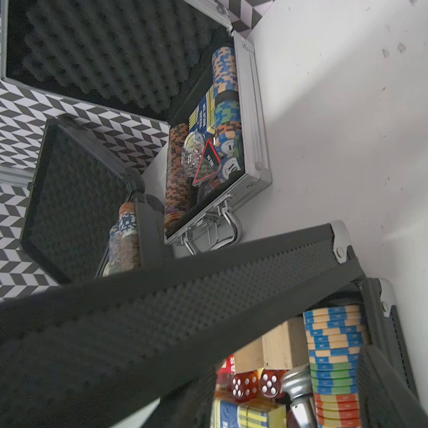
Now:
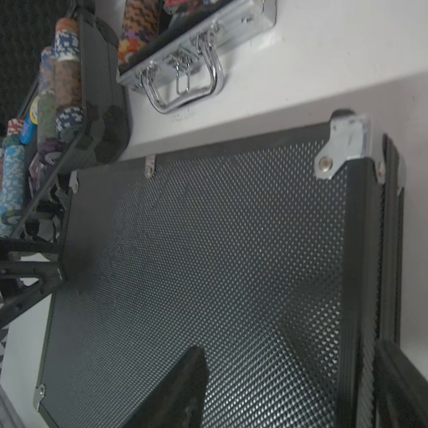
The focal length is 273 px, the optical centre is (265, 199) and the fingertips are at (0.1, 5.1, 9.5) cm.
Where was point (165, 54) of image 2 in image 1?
[197, 219]
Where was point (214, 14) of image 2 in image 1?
[226, 190]
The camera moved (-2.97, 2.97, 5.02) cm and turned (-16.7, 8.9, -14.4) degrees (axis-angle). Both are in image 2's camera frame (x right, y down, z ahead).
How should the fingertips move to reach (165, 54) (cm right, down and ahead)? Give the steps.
Same point in image 1: (197, 219)
Lens distortion: small, but non-square pixels can throw off triangulation
Depth ≈ 25.7 cm
Right of the camera ≈ -9.5 cm
Down from the camera ≈ -12.8 cm
From the fingertips = (right, down, depth) − fingertips = (-9.5, -12.8, 25.7) − (0.1, 5.1, 9.5) = (-9.6, -17.9, 16.2) cm
Would closing now pinch that exact spot? no
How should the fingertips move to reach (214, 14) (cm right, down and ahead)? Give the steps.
Same point in image 1: (226, 190)
Lens distortion: small, but non-square pixels can throw off triangulation
Depth ≈ 21.5 cm
Right of the camera ≈ -4.1 cm
Down from the camera ≈ -13.6 cm
From the fingertips = (right, down, depth) − fingertips = (-4.1, -13.6, 21.5) − (0.1, 5.1, 9.5) = (-4.2, -18.7, 12.0) cm
Would closing now pinch that exact spot? no
